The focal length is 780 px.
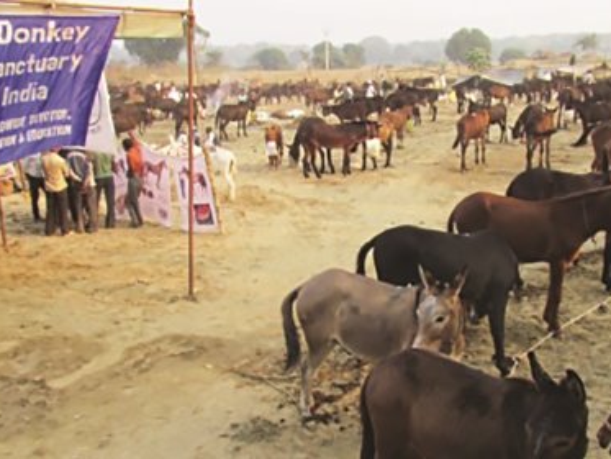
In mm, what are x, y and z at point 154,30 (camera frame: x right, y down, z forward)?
(-1910, -2535, 10095)

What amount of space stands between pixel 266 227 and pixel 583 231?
7054mm

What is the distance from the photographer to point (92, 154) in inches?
552

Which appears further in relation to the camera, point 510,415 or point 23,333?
point 23,333

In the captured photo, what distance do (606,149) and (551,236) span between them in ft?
22.9

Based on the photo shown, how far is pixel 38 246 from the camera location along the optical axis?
43.2 feet

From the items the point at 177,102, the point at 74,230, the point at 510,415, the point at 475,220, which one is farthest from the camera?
the point at 177,102

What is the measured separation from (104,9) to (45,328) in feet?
12.6

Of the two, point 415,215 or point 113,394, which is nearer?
point 113,394

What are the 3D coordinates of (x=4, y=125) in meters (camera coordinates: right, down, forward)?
(-3.27, -1.13, 8.73)

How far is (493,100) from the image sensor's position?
42.6 m

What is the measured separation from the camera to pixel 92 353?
8481 mm

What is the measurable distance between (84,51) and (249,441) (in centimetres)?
532

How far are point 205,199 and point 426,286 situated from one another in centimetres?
850

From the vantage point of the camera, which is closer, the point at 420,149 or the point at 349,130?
the point at 349,130

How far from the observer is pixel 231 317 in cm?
956

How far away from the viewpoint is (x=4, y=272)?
1156 cm

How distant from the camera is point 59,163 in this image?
13.3 metres

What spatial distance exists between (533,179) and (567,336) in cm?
372

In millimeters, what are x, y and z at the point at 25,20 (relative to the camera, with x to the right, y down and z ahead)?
(-3007, -2250, 8633)

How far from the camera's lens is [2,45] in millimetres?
8457

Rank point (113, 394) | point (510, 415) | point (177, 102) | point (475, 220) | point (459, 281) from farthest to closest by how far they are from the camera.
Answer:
point (177, 102) > point (475, 220) > point (113, 394) > point (459, 281) > point (510, 415)

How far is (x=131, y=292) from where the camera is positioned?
34.9 feet
